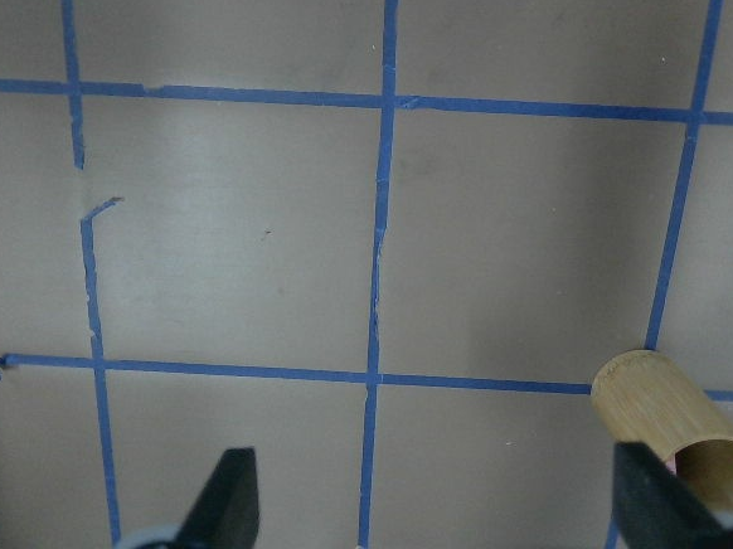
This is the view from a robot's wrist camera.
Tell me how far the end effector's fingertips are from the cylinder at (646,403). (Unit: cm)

Roughly 33.7 centimetres.

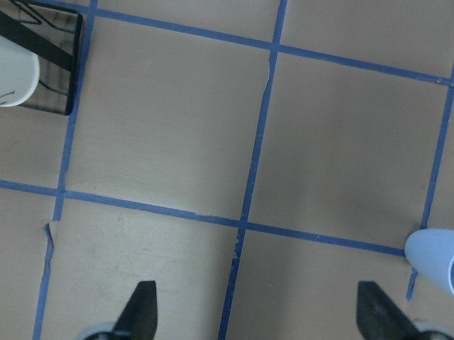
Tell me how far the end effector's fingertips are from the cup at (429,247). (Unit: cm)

Roughly 31.9 centimetres.

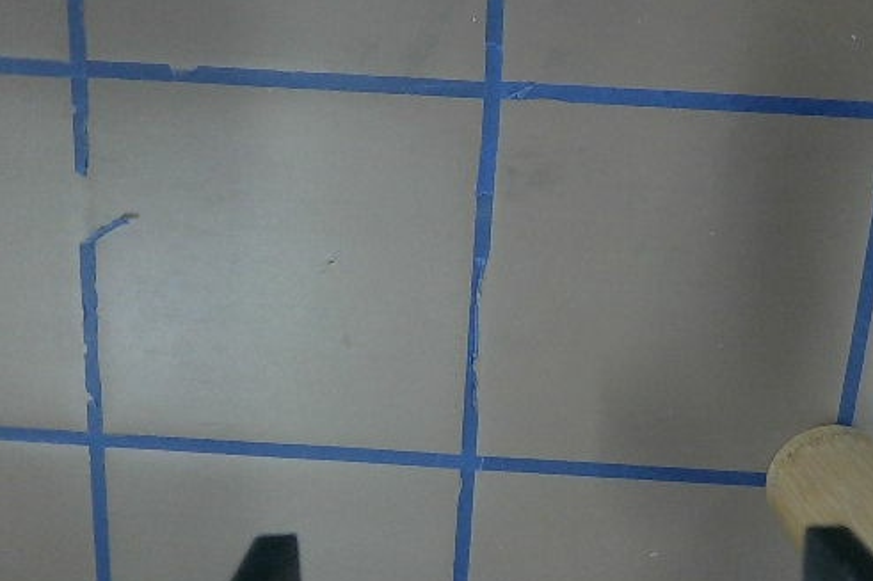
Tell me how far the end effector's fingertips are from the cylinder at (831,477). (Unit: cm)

Roughly 37.3 centimetres.

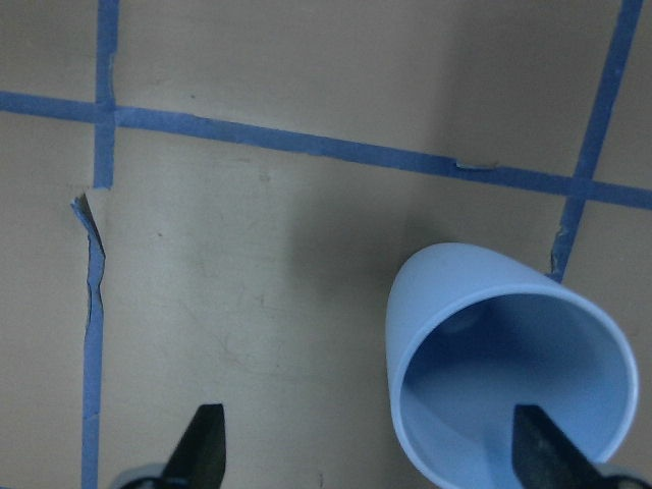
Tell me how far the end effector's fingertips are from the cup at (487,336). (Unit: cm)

Roughly 10.8 centimetres.

